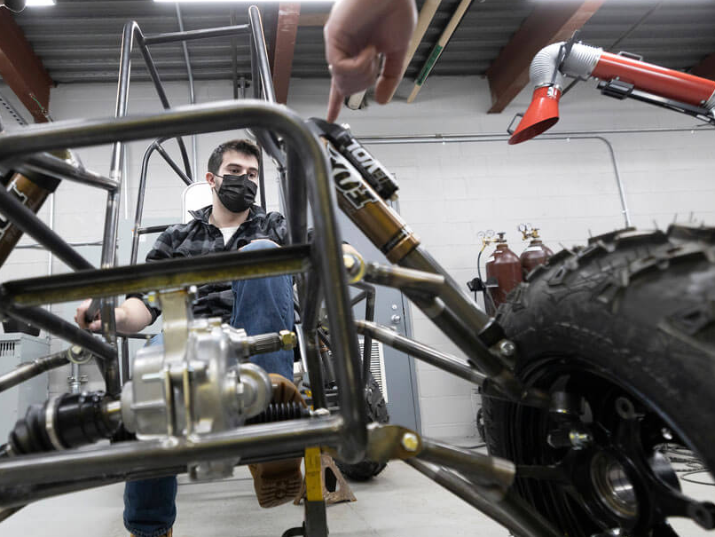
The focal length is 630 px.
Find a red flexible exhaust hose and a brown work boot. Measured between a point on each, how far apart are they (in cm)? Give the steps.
Red flexible exhaust hose: at (678, 90), depth ≈ 287.4 cm
Brown work boot: at (281, 469), depth ≈ 145.6 cm
Gap across the image ≈ 220.6 cm
Depth gap = 287.4 - 145.6 = 141.8 cm
Straight-line distance = sqrt(gap across the image^2 + depth gap^2) = sqrt(220.6^2 + 141.8^2) = 262.2 cm
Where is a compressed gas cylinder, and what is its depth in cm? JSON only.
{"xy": [501, 272], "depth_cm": 379.6}
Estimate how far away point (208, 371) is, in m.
0.97
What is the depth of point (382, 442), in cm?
94.3
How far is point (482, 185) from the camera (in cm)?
452.4
